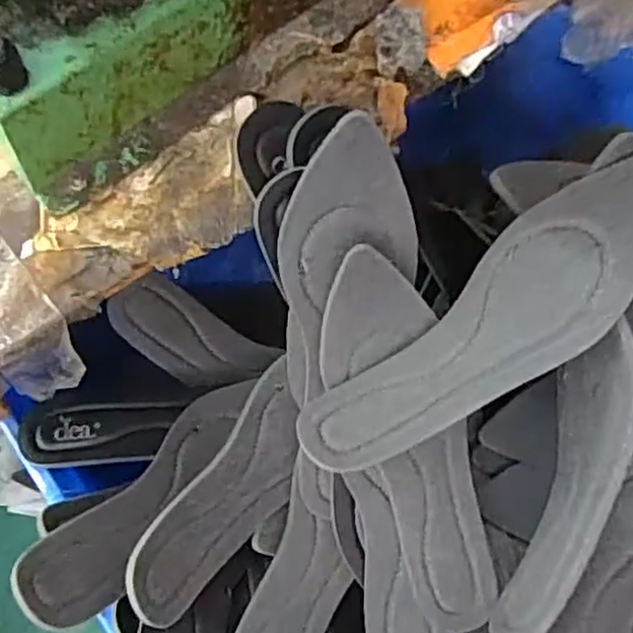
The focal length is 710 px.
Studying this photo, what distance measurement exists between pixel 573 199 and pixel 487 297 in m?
0.072

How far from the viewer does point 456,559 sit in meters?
0.462

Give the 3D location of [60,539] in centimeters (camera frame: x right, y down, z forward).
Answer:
(-15.0, 13.0, 39.2)

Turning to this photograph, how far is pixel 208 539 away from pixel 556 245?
0.266m

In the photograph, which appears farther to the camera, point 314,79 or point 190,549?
point 314,79

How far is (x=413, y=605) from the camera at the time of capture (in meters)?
0.458

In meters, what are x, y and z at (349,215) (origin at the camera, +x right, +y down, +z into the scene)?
(0.017, -0.057, 0.424)

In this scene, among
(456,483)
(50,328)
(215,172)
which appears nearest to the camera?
(50,328)

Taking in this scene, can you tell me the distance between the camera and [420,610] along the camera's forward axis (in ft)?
1.498

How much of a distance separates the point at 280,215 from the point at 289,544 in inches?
8.21

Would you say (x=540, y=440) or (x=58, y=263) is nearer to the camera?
(x=58, y=263)

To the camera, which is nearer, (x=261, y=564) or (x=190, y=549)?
(x=190, y=549)

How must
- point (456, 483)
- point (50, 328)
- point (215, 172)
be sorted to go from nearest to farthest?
point (50, 328)
point (215, 172)
point (456, 483)

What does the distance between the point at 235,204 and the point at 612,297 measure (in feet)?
0.696

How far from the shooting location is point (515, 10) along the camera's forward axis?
48.2 cm

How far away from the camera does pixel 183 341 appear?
52.0 centimetres

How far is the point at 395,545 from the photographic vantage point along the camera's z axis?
1.514 ft

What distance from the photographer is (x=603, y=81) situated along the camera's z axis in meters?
0.653

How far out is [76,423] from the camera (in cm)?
46.9

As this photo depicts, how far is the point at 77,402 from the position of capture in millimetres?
478

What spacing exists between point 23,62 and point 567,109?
480mm

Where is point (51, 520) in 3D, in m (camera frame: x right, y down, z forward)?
(-0.164, 0.126, 0.415)

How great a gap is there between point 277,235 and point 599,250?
0.178m
